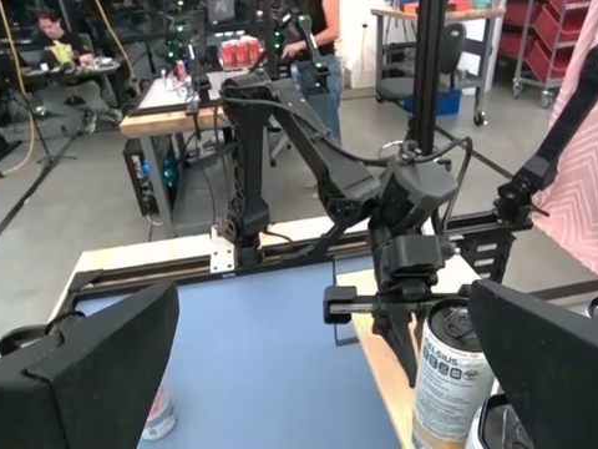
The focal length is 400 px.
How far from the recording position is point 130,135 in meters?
1.819

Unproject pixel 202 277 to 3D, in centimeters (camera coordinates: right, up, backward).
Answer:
(-21.7, -11.9, -89.7)

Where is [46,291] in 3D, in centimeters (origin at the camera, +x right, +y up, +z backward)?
(-131.4, -34.7, -204.3)

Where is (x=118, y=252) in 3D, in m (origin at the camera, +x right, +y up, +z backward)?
(-0.444, -0.069, -0.977)

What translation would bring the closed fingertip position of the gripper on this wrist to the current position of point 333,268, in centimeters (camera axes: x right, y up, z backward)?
(6.9, -7.9, -79.6)

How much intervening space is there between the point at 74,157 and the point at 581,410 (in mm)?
4185

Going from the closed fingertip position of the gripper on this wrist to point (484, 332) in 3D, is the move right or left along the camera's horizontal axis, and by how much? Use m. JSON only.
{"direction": "right", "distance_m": 0.039}

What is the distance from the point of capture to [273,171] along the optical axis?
3.167m

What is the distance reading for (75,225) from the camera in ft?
8.550

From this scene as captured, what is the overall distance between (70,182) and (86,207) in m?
0.548

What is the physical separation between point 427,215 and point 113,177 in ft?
10.675

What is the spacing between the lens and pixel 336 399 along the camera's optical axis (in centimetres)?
64.0

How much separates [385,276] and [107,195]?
2.953 m

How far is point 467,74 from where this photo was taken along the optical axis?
370.4cm

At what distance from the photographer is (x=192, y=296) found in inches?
34.84

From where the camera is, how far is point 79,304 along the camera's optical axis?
2.733ft

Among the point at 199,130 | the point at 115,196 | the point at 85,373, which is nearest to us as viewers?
the point at 85,373

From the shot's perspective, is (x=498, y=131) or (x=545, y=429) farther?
(x=498, y=131)

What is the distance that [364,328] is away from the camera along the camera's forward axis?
1.705 feet

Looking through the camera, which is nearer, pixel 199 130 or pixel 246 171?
pixel 246 171

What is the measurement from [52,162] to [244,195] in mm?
3548

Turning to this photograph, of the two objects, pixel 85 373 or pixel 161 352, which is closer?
pixel 85 373

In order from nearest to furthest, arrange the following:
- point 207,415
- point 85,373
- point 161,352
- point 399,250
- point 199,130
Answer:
1. point 85,373
2. point 161,352
3. point 399,250
4. point 207,415
5. point 199,130

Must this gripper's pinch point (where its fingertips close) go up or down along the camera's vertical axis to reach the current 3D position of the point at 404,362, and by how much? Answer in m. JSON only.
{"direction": "down", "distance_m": 0.125}

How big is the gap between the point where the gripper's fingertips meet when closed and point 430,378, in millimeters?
227

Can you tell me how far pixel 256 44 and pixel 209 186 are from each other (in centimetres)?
95.2

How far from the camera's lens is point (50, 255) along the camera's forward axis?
7.625ft
